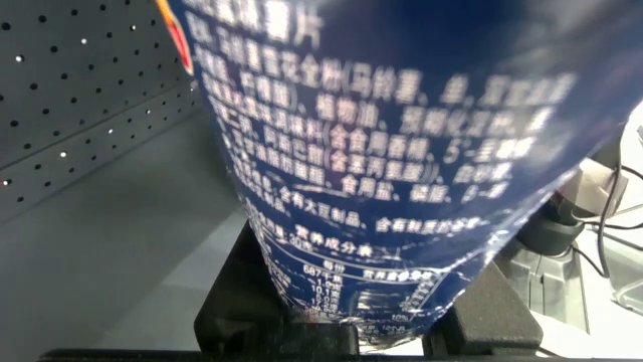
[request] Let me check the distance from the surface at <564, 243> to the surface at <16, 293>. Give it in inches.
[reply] Roughly 22 inches.
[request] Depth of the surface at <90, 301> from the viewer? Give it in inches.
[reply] Roughly 10 inches.
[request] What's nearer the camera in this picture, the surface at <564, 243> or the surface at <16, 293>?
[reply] The surface at <16, 293>.
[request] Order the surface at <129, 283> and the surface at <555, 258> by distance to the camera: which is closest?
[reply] The surface at <129, 283>.
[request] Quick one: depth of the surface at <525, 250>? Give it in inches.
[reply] Roughly 17 inches.
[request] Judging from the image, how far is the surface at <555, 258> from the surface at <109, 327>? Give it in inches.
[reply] Roughly 20 inches.
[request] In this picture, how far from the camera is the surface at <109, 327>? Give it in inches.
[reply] Roughly 10 inches.
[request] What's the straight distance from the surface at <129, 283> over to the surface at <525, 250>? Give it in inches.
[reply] Roughly 18 inches.
